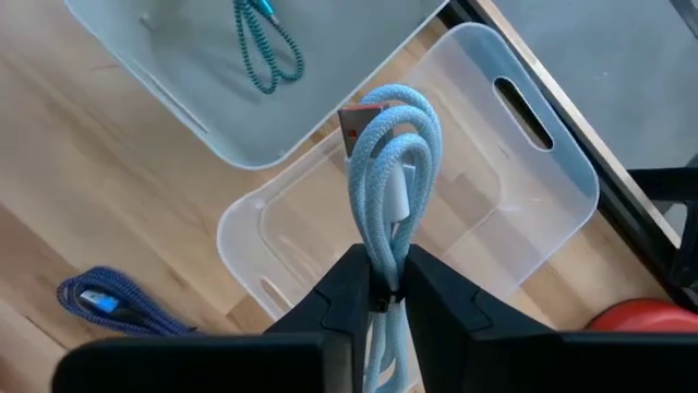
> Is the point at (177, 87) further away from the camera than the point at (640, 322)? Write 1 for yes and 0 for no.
0
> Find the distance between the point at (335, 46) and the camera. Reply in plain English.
The picture puts the point at (335, 46) at a depth of 10.3 in.
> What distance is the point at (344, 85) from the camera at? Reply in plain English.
The camera's distance to the point at (344, 85) comes out to 10.3 in.
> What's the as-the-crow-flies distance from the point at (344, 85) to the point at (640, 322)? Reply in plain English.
distance from the point at (344, 85) to the point at (640, 322) is roughly 12.3 in
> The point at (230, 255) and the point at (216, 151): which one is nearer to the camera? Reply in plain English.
The nearer to the camera, of the point at (230, 255) and the point at (216, 151), is the point at (216, 151).
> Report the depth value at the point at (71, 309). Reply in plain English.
The camera's distance to the point at (71, 309) comes out to 9.0 in.
